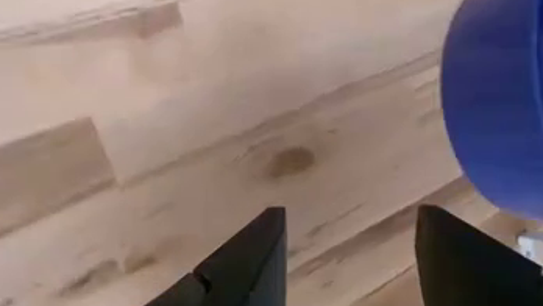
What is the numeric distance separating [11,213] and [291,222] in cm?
15.7

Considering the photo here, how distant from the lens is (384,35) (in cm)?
34.8

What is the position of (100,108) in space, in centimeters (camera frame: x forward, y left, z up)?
(27.3, 8.9, 2.4)

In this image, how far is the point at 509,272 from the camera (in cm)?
7.1

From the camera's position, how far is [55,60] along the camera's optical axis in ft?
0.859

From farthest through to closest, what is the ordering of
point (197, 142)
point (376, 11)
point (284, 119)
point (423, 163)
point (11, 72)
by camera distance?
point (423, 163)
point (376, 11)
point (284, 119)
point (197, 142)
point (11, 72)

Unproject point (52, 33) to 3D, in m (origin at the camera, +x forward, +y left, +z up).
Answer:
(0.260, 0.110, 0.060)

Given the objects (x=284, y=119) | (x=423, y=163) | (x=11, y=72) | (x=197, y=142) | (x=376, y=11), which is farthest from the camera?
(x=423, y=163)

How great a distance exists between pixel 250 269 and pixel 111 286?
229mm

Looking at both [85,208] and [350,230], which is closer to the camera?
[85,208]

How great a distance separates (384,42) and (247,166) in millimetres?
133

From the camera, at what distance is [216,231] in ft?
0.999

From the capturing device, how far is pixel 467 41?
178 millimetres

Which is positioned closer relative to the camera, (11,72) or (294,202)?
(11,72)

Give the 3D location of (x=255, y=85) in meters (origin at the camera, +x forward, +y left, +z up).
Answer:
(0.309, 0.009, 0.041)

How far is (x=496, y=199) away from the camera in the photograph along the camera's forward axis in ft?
0.618

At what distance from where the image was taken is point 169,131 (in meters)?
0.289

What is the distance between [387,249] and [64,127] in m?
0.228

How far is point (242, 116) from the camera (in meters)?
0.307

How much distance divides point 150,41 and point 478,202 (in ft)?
0.920

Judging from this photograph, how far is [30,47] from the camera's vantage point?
10.12 inches

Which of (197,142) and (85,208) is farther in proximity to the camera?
(197,142)

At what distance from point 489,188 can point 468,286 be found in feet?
0.404
